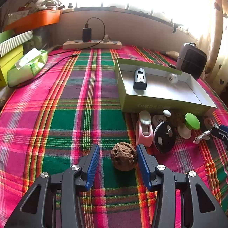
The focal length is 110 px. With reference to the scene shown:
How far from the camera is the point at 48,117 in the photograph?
148 mm

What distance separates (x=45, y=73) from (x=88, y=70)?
0.381ft

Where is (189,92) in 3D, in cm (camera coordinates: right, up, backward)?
(21.5, 6.3, -25.1)

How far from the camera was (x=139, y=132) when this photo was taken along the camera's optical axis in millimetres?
128

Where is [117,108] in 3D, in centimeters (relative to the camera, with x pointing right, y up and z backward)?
(0.6, 1.0, -17.6)

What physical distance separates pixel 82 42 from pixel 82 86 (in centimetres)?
31.3

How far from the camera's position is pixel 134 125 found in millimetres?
157

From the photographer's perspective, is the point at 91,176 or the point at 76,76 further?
the point at 76,76

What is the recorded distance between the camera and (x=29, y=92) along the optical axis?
180 mm

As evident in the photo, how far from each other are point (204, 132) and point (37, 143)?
277 millimetres

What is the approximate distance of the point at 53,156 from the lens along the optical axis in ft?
0.368

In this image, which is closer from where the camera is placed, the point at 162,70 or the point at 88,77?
the point at 88,77

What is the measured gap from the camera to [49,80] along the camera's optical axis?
0.690 ft

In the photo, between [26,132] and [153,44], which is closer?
[26,132]

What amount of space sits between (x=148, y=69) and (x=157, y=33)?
0.445m

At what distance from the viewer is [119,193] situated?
0.094 m

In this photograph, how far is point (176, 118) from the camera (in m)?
0.153

